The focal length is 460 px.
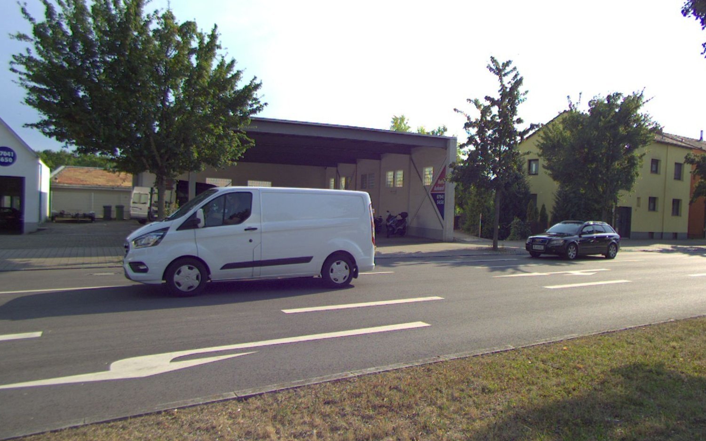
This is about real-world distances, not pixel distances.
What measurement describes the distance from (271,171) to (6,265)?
2851 centimetres

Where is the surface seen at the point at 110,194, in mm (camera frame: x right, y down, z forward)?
(-19110, -1993, 36841)

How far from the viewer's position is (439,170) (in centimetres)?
2448

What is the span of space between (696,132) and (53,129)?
185 ft

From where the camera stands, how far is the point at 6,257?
1219 centimetres

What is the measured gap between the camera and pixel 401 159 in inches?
1112

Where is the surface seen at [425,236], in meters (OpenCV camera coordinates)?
(3.80, 0.79, 23.94)

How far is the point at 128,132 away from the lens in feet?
42.0

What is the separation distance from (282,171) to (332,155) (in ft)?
23.6

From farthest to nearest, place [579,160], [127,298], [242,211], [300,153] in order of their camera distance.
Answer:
[300,153]
[579,160]
[242,211]
[127,298]

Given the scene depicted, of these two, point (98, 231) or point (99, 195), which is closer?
point (98, 231)

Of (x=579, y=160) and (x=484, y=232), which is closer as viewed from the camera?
(x=579, y=160)

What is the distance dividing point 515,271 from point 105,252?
38.2 feet

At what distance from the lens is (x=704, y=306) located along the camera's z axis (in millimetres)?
7000

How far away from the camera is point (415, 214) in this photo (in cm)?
2670

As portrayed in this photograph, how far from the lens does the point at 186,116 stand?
13310mm

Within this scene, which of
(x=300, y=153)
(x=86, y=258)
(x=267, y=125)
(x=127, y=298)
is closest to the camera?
(x=127, y=298)

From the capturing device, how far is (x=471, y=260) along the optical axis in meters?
14.5

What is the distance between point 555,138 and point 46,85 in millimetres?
22915

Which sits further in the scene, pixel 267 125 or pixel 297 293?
pixel 267 125

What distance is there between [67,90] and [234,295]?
802 centimetres

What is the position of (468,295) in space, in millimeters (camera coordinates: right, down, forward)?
(2080, 1293, 8272)

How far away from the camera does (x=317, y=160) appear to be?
37.8 m
